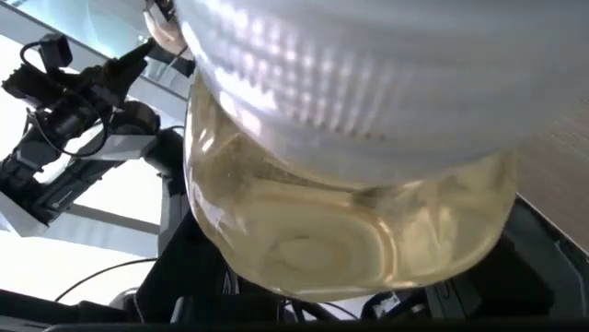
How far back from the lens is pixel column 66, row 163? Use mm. around 614 mm
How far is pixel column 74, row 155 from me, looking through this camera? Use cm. around 58.0 cm
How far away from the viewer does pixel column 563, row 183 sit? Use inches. around 11.6 in
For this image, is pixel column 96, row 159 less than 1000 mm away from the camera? yes
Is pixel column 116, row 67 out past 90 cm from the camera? no
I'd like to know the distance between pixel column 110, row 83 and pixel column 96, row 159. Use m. around 0.163 m
